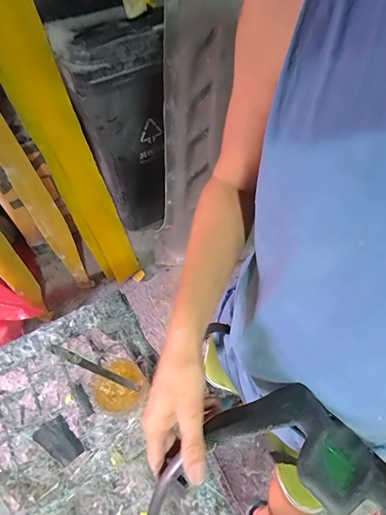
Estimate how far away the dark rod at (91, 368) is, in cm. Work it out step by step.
Endpoints: (50, 347), (139, 390)
Physical size ≈ 14.3 cm
Size in the image = √((139 − 50)² + (390 − 347)²) = 99 px
Focal length ≈ 340 px
Depth = focal length × physical size / size in the image = 340 × 14.3 / 99 = 49.1 cm
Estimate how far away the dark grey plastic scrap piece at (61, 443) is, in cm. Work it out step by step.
Endpoints: (44, 423), (71, 462)
Physical size ≈ 7.1 cm
Size in the image = √((71 − 44)² + (462 − 423)²) = 47 px
Depth = focal length × physical size / size in the image = 340 × 7.1 / 47 = 51.4 cm
